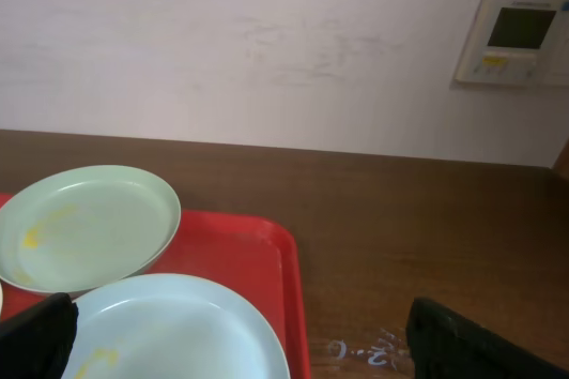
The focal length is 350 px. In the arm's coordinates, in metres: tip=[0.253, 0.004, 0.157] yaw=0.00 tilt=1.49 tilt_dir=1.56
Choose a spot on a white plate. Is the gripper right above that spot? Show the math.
White plate: at (170, 327)
Spot straight below the gripper: below the image
Error right in the image ≈ -0.047 m
Error up in the image ≈ 0.121 m
Image right, in the arm's axes = (cos(yaw), sin(yaw)) = (cos(0.00), sin(0.00)) = (1.000, 0.000)
Image up, in the arm's axes = (-sin(yaw), cos(yaw)) = (0.000, 1.000)
Move = error right * image right + error up * image up = -0.047 * (1.000, 0.000) + 0.121 * (0.000, 1.000) = (-0.047, 0.121) m
New position = tip + move = (0.253, 0.004) + (-0.047, 0.121) = (0.206, 0.125) m
Length of the move = sqrt((-0.047)^2 + 0.121^2) = 0.130 m
Lined up (within 0.02 m)? 0.130 >= 0.02, so no
